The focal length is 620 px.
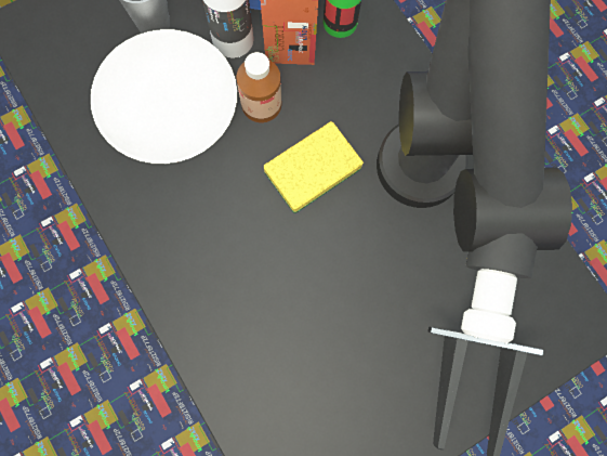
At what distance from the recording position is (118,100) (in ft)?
2.860

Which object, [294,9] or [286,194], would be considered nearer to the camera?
[294,9]

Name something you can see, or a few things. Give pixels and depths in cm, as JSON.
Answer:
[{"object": "sponge", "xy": [313, 167], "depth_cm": 84.1}, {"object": "bowl", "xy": [163, 96], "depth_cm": 88.6}, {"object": "bottle", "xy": [260, 88], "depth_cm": 79.7}]

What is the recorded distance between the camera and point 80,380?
1.605 metres

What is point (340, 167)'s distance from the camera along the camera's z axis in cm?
84.2

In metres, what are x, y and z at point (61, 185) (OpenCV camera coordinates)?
(-0.668, -0.116, 1.730)

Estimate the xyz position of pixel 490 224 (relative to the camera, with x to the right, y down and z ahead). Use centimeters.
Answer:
(19.4, -0.3, 64.3)

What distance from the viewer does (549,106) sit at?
1.809 meters

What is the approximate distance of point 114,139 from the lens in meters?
0.837

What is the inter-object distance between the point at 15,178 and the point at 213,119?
109.2 cm

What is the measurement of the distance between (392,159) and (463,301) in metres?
0.211

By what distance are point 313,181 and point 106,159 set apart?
28.9 centimetres

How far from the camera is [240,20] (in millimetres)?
825

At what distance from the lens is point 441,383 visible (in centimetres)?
67.2

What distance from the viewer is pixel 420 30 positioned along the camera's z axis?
1.862 metres

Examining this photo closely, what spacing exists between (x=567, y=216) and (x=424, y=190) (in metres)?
0.218
